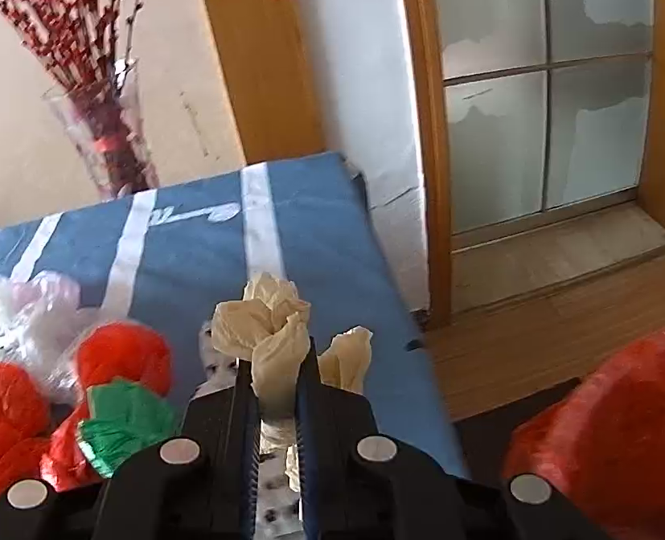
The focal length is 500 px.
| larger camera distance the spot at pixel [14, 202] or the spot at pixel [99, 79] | The spot at pixel [14, 202]. |
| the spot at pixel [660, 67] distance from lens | 49 inches. |
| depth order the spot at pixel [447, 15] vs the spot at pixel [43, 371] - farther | The spot at pixel [447, 15]. |
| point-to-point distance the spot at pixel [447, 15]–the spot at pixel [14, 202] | 45 inches. |
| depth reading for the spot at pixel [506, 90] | 51 inches. |
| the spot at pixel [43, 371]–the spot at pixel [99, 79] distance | 16 inches. |
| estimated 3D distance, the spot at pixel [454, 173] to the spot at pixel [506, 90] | 12 inches. |
